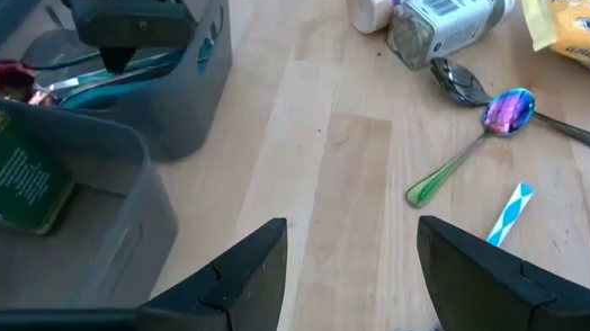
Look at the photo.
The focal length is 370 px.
After rotating the image 180 degrees, would the green-handled spoon at (482, 140) be shown lower than the blue-striped straw at (511, 212)?

yes

If a printer prints this photo starting from its bottom edge, which of the green-handled spoon at (482, 140) or the blue-striped straw at (511, 212) gets printed first?

the blue-striped straw

If I slice the image with a vertical cut through the gripper, which piece, right or left, would contain the green-handled spoon at (482, 140)?

right

Quick one, camera's view: which side of the green-handled spoon at (482, 140) is farther from the gripper, left or right?

right

